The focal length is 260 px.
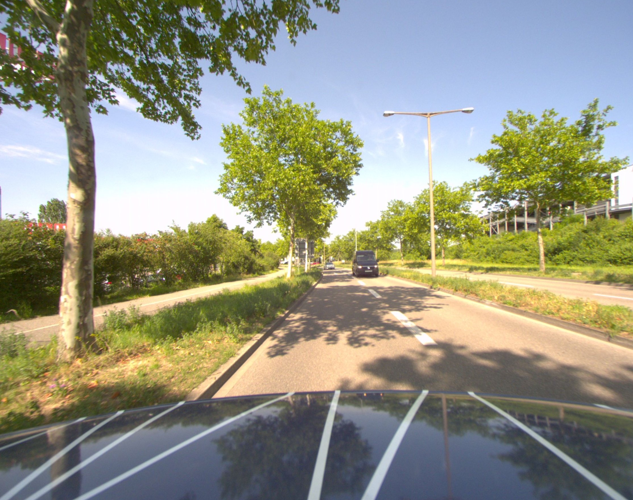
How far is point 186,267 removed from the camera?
61.1 ft

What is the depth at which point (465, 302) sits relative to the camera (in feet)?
29.1

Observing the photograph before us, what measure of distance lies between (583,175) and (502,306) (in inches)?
587

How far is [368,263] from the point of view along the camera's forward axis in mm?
24320

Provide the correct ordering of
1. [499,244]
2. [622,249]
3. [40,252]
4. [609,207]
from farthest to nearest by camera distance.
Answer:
[609,207] → [499,244] → [622,249] → [40,252]

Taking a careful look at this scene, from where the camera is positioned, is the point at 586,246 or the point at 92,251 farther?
the point at 586,246

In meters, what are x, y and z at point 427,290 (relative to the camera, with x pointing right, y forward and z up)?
(5.67, 12.64, -2.08)

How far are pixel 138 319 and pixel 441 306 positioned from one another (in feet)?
29.8

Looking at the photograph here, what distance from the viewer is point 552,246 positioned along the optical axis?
1205 inches

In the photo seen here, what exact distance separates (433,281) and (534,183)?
31.4ft

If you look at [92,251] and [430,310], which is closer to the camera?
[430,310]

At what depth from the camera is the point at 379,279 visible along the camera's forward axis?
67.8 ft

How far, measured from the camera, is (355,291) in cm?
1337

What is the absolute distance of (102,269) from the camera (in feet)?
39.5

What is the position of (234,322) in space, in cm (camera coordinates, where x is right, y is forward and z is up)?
(-185, 605, -166)

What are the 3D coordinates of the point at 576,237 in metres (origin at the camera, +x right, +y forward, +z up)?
(32.56, 29.77, 1.56)

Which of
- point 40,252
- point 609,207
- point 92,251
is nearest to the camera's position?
point 40,252

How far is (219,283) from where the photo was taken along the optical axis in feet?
69.0

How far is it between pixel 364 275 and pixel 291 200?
14.7 meters

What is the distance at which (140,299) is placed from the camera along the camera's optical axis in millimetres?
13137

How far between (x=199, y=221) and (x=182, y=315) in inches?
649

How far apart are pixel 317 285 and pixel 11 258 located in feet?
42.6

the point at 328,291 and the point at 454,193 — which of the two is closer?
the point at 328,291
